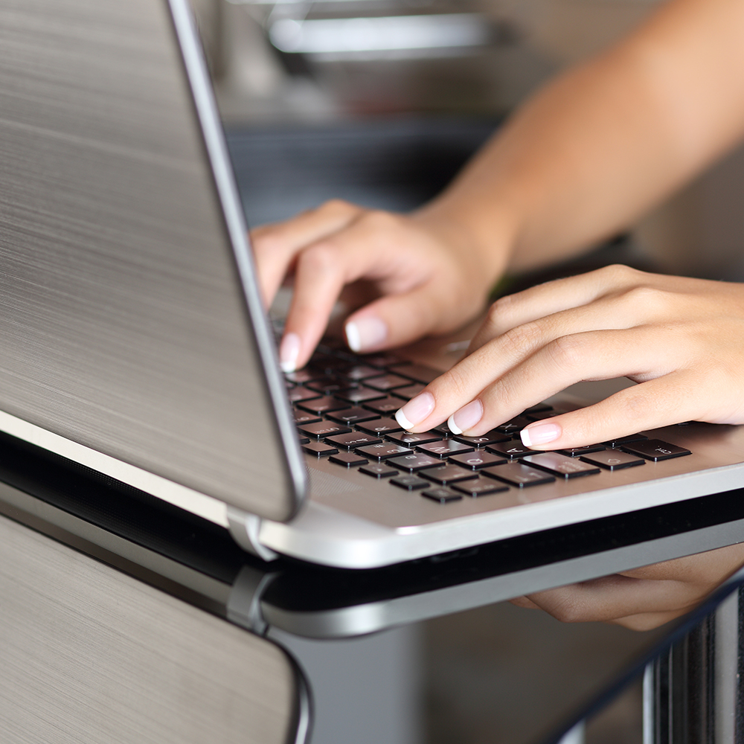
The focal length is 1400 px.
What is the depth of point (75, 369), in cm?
38.8
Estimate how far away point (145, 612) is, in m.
0.370
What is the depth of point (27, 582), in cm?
38.4
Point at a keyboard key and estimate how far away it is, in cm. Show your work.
Location: (561, 465)
Edges: (524, 458), (598, 472)
Apparent size = sqrt((598 - 524)^2 + (472 - 458)^2) = 75 px
Actual size: about 2.2 cm
Distance from the camera = focal length * actual size / apparent size = 1400 * 2.2 / 75 = 41.1 cm
